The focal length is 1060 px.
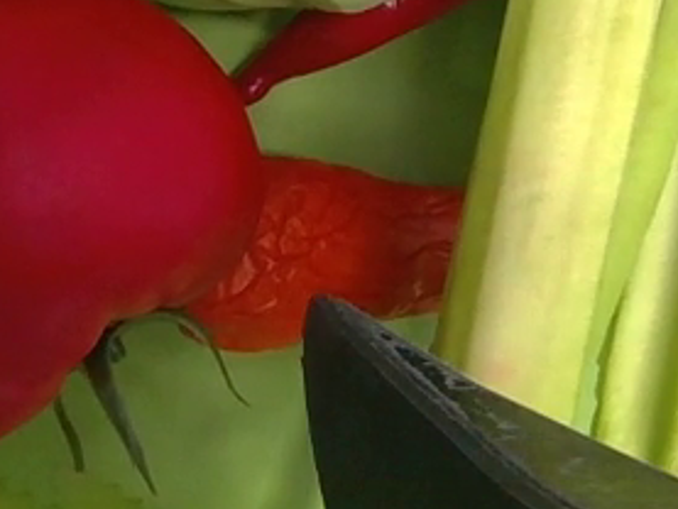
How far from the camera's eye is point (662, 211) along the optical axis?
19.0 cm

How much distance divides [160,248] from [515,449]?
0.075 metres

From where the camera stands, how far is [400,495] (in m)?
0.111

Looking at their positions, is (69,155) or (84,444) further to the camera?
(84,444)

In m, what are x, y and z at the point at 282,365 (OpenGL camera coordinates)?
(-0.014, -0.025, -0.246)

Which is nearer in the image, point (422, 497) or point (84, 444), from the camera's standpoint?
point (422, 497)

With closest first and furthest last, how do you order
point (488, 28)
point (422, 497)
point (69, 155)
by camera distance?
point (422, 497) < point (69, 155) < point (488, 28)

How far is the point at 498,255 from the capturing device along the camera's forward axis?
172 mm

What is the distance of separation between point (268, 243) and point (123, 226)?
0.059m

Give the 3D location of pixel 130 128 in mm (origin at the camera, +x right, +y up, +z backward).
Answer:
(-30, 18, -153)

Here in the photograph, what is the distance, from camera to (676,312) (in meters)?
0.194

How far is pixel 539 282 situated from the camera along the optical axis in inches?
6.76

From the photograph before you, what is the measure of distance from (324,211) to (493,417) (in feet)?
0.372

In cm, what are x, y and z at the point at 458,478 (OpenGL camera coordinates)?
(0.9, -1.9, -9.6)

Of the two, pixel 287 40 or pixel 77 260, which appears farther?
pixel 287 40

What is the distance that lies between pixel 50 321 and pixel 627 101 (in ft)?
0.312

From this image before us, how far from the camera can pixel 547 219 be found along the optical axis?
17.2cm

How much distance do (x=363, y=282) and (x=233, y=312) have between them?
2.7 centimetres

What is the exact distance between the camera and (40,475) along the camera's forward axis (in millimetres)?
211

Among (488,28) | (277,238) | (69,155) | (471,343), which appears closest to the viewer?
(69,155)

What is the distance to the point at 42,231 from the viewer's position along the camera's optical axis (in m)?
0.146

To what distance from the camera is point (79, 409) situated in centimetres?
22.3
